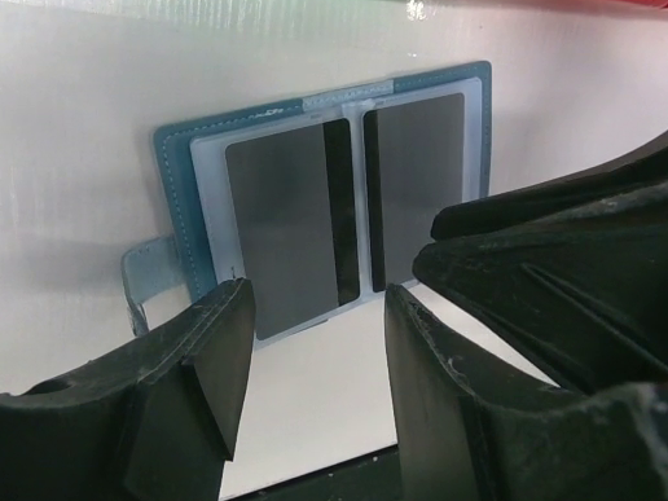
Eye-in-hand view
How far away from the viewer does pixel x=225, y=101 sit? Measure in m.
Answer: About 0.182 m from the camera.
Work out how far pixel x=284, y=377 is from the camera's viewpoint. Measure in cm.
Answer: Looks like 24.3 cm.
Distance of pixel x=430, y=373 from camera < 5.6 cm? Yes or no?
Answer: No.
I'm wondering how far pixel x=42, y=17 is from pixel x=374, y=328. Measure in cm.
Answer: Approximately 19.1 cm.
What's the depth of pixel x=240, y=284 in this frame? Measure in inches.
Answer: It's 5.4 in away.
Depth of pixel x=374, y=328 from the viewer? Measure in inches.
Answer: Looks like 10.3 in.
